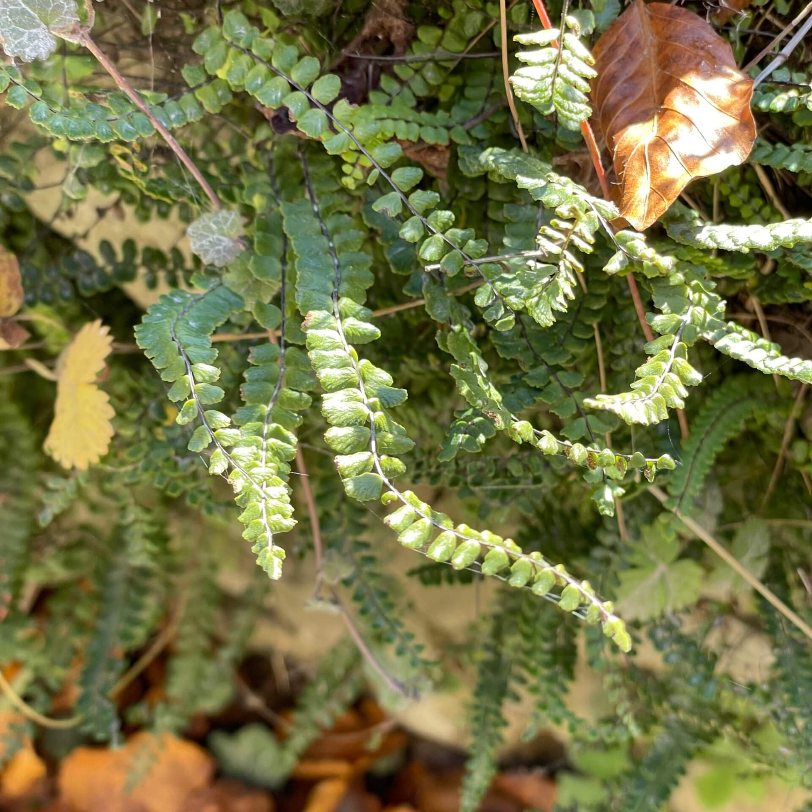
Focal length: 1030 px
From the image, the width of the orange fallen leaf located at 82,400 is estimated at 1.5cm.
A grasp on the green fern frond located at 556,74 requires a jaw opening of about 1.8cm.
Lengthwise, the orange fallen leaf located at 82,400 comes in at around 3.9cm.
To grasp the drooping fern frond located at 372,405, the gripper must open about 1.8cm.
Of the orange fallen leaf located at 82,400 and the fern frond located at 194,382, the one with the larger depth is the orange fallen leaf.
